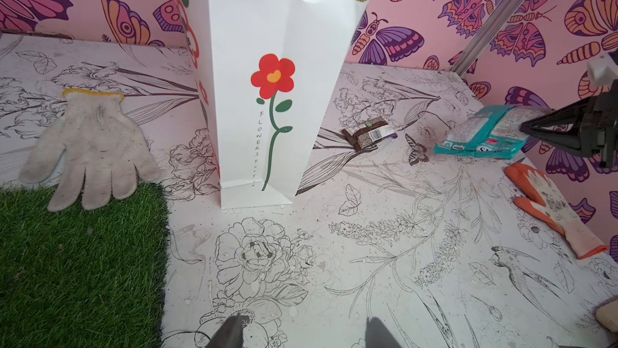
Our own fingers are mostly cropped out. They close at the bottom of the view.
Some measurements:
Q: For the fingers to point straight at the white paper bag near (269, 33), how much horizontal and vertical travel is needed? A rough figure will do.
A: 22 millimeters to the left / 104 millimeters up.
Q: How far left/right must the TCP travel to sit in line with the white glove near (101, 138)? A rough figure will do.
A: 291 millimeters to the left.
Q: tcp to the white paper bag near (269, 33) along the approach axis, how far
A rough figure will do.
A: 156 millimeters.
